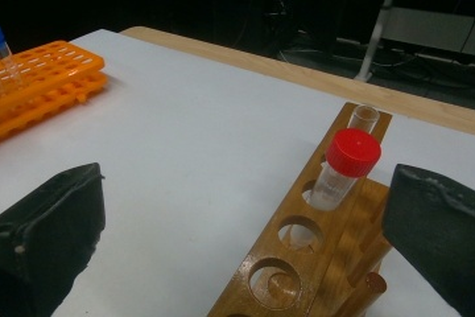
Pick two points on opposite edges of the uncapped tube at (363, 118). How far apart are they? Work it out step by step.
Real size ≈ 1.4 cm
Opposite edges: (353, 114), (376, 123)
Apparent size = √((376 - 353)² + (123 - 114)²) = 25 px
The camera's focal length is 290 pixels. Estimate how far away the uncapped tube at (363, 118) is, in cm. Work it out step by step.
Distance = focal length × real size / apparent size = 290 × 1.4 / 25 = 16.2 cm
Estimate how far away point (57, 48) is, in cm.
43.3
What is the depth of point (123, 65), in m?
0.485
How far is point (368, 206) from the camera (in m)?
0.239
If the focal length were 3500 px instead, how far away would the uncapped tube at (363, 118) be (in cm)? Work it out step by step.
Distance = focal length × real size / apparent size = 3500 × 1.4 / 25 = 196.0 cm
